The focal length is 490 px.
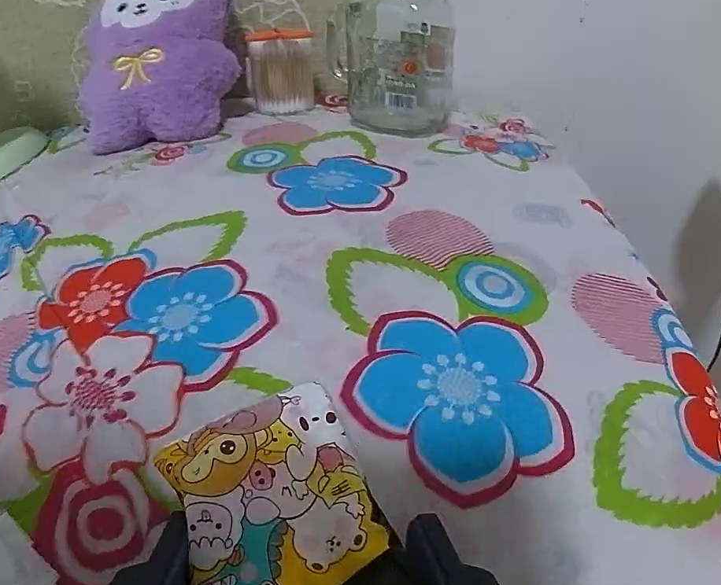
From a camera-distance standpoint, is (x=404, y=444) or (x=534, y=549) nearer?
(x=534, y=549)

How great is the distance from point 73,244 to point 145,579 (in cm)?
22.9

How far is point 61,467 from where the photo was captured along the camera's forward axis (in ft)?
0.431

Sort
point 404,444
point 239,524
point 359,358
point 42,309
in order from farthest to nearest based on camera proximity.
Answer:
point 42,309 > point 359,358 > point 404,444 > point 239,524

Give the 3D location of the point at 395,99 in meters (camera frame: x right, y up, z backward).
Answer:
(0.030, 0.151, -0.356)

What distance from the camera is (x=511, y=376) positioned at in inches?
6.74

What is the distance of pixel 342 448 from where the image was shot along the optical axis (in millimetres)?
113

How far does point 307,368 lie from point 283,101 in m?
0.328

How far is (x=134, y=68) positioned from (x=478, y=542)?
0.406 metres

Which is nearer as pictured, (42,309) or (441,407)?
(441,407)

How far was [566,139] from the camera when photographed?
518mm

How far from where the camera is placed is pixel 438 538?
9.6 centimetres

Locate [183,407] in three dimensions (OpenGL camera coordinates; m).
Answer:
(-0.060, -0.038, -0.154)

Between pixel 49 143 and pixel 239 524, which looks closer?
pixel 239 524

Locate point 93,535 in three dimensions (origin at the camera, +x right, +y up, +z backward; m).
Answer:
(-0.079, -0.069, -0.113)

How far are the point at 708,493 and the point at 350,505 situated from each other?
135mm

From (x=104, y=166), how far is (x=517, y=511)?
1.239ft

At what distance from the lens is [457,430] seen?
0.151 metres

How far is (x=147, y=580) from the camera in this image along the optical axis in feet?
0.245

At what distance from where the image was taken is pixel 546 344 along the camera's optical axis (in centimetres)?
18.6

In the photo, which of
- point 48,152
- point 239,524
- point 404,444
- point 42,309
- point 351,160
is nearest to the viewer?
point 239,524

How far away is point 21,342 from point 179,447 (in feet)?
0.425

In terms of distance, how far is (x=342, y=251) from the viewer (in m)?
0.233
